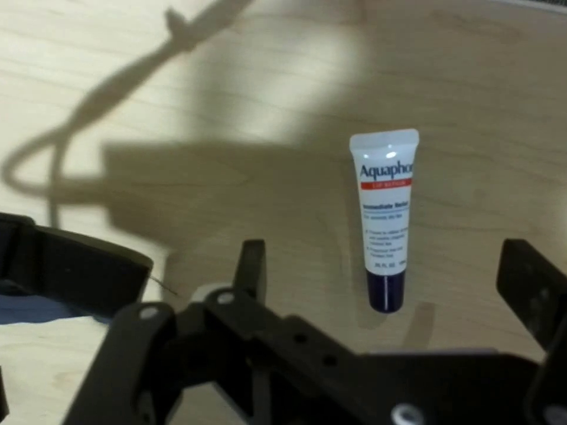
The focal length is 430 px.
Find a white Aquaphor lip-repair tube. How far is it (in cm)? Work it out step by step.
Position in the image: (387, 213)
Endpoints: (383, 132), (401, 307)
Apparent span = √((401 − 383)² + (307 − 132)²) = 176 px
True span ≈ 8.4 cm
Depth = focal length × true span ÷ apparent span = 430 × 8.4 ÷ 176 = 20.5 cm
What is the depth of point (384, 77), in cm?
18.3
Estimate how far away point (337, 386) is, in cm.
7.7
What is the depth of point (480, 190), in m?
0.199
